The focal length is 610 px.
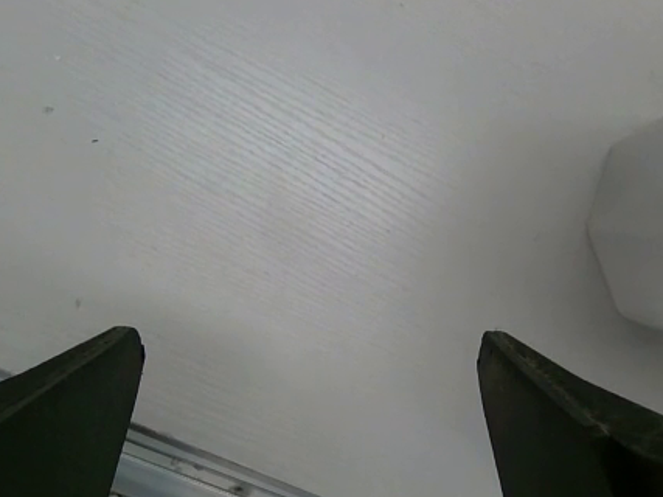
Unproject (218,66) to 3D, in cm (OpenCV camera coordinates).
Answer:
(-6.5, -10.4, 35.2)

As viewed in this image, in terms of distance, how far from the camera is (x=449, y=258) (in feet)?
1.244

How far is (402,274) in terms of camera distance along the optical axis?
0.371 metres

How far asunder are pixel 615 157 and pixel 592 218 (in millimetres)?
43

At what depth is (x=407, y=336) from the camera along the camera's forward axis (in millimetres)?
369

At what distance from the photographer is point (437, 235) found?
1.242ft

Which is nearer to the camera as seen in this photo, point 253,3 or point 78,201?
point 78,201

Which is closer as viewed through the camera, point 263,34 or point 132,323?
point 132,323

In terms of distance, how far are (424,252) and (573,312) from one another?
0.113 metres

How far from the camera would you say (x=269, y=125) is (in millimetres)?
357

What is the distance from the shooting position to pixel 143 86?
1.115ft

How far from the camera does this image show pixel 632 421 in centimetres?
8.8

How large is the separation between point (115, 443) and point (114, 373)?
16 millimetres

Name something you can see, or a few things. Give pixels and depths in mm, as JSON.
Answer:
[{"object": "aluminium rail", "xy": [232, 494], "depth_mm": 336}]

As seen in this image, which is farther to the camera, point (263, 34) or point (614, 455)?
point (263, 34)

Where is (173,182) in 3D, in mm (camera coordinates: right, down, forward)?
(-88, -36, 340)

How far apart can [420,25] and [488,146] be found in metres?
0.087

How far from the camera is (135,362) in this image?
147mm
